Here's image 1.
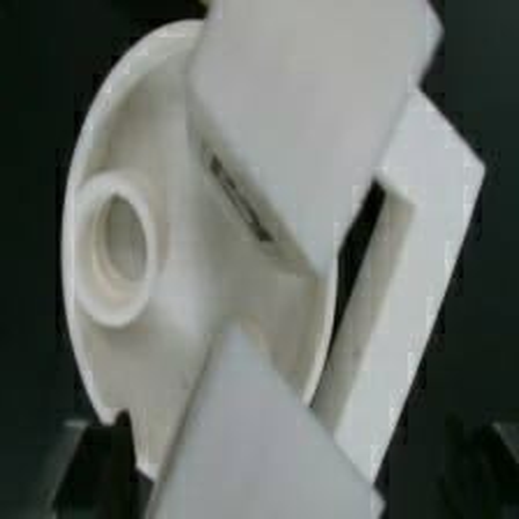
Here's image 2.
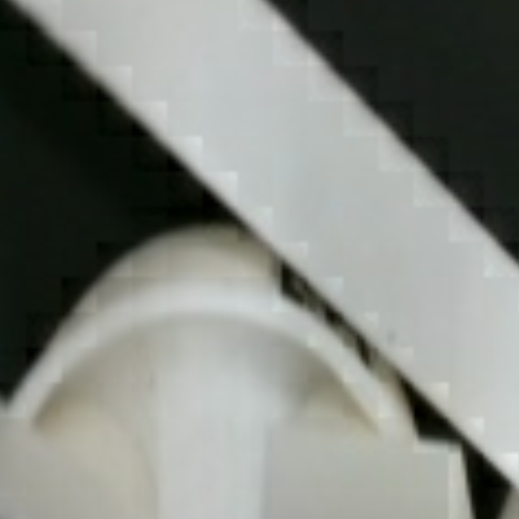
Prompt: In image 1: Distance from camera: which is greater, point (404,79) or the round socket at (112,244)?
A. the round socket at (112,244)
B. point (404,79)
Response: A. the round socket at (112,244)

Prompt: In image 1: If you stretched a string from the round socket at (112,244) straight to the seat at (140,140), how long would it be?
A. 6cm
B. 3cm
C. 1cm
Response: B. 3cm

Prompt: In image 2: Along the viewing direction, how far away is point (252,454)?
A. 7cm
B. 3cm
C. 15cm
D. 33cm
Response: C. 15cm

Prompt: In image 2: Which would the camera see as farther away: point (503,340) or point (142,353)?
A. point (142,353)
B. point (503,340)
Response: A. point (142,353)

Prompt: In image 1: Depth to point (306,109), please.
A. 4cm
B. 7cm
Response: B. 7cm

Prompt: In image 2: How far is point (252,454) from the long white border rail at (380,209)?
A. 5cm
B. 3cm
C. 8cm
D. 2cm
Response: A. 5cm

